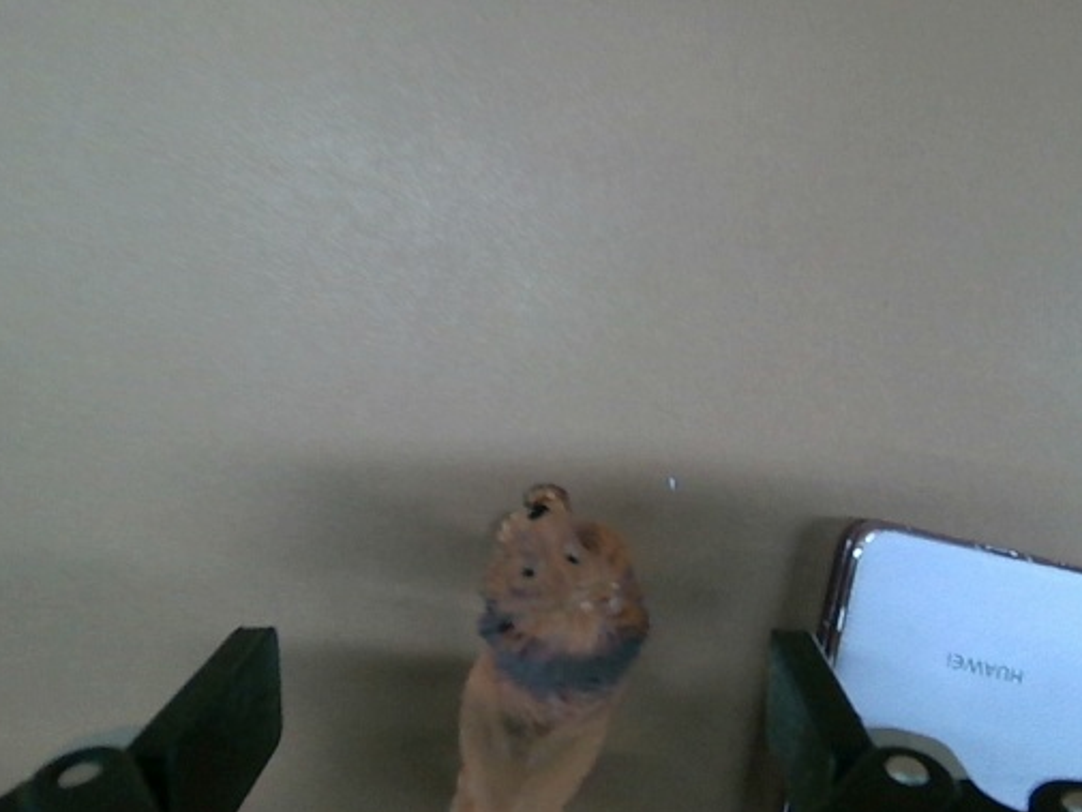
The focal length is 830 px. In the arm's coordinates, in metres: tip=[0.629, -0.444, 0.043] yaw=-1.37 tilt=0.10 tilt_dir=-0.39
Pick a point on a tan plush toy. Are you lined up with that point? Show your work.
Tan plush toy: at (564, 620)
Where the gripper would land: (526, 649)
Error right in the image ≈ 0.008 m
Error up in the image ≈ 0.008 m
Image right, in the arm's axes = (cos(yaw), sin(yaw)) = (cos(-1.37), sin(-1.37)) = (0.199, -0.980)
Image up, in the arm's axes = (-sin(yaw), cos(yaw)) = (0.980, 0.199)
Move = error right × image right + error up × image up = 0.008 × (0.199, -0.980) + 0.008 × (0.980, 0.199) = (0.009, -0.006) m
New position = tip + move = (0.629, -0.444) + (0.009, -0.006) = (0.638, -0.450) m
Distance to move = √(0.009² + (-0.006)²) = 0.011 m
Lined up (within 0.02 m)? 0.011 < 0.02, so yes
